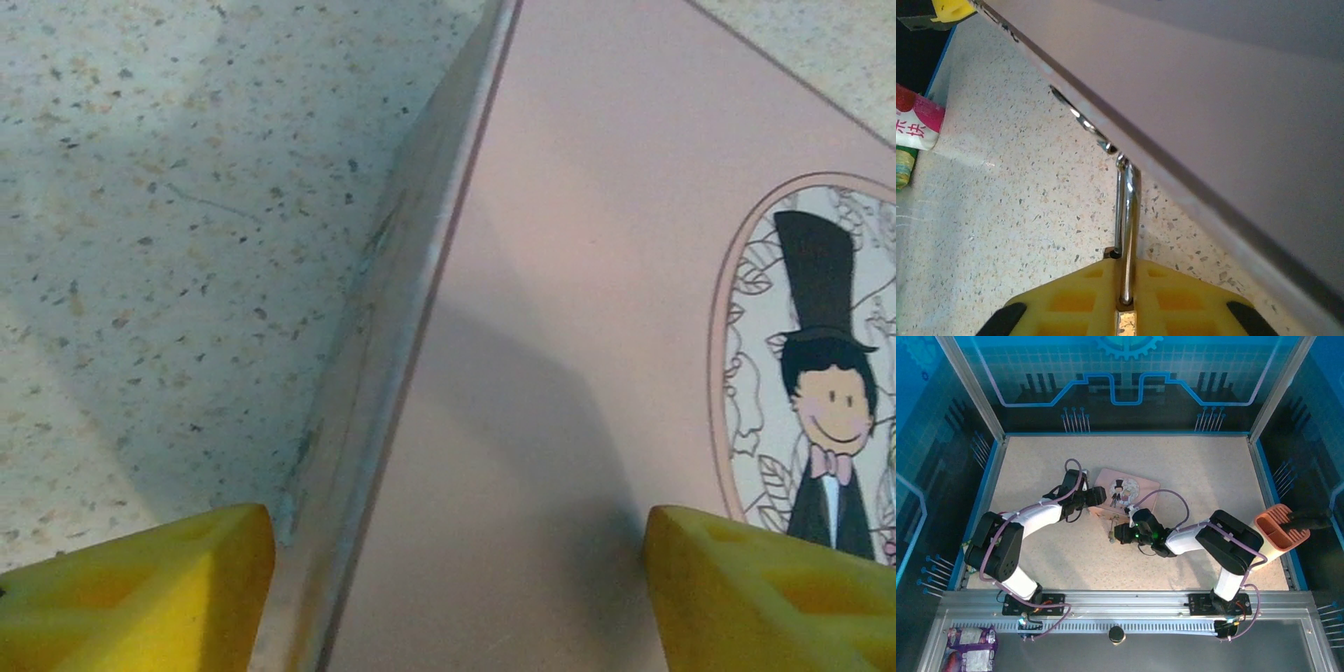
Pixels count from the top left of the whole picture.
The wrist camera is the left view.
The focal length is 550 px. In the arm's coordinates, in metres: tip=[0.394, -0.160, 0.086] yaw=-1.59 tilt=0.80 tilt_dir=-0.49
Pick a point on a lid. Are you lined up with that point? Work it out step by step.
Lid: pixel (588, 350)
Where the gripper would land if lowered straight down: (454, 536)
Error right in the picture: about 0.020 m
Error up in the picture: about 0.031 m
Picture right, in the arm's axes = (cos(yaw), sin(yaw)) = (cos(-1.59), sin(-1.59)) = (-0.019, -1.000)
Picture up, in the arm's axes = (-sin(yaw), cos(yaw)) = (1.000, -0.019)
Move = error right * picture right + error up * picture up = 0.020 * (-0.019, -1.000) + 0.031 * (1.000, -0.019) = (0.031, -0.021) m
Goal = tip + move = (0.394, -0.160) + (0.031, -0.021) = (0.425, -0.181) m
Length of the move = sqrt(0.031^2 + (-0.021)^2) = 0.037 m
Lined up (within 0.02 m)? 0.037 >= 0.02, so no
